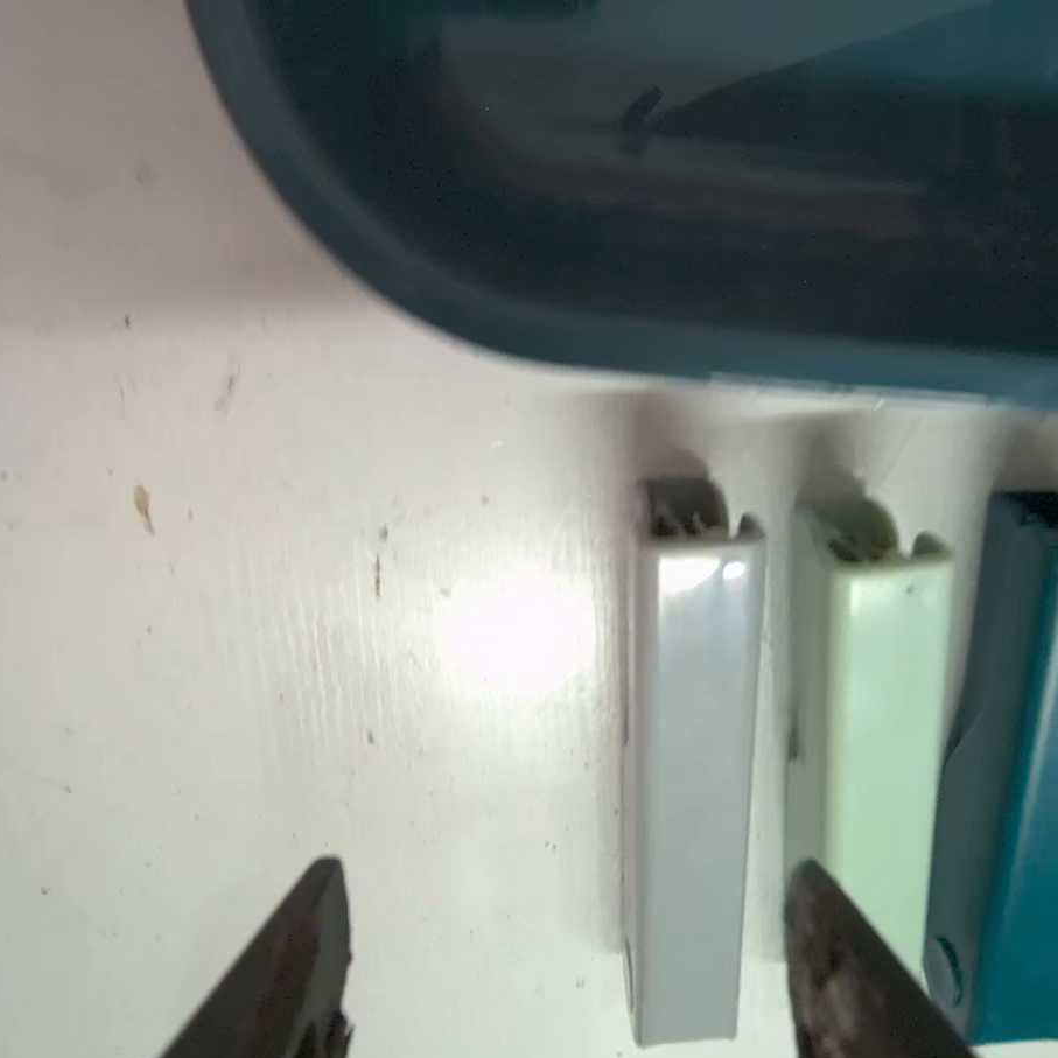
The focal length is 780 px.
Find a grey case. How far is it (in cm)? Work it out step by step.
Pixel: (691, 769)
Endpoints: (664, 1043), (703, 472)
Size in pixels = sqrt((703 - 664)**2 + (1043 - 472)**2) = 572 px
Actual size ~ 13.7 cm
Depth = focal length * actual size / size in pixels = 780 * 13.7 / 572 = 18.7 cm
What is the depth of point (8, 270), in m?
0.170
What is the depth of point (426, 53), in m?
0.153
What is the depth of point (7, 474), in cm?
18.2
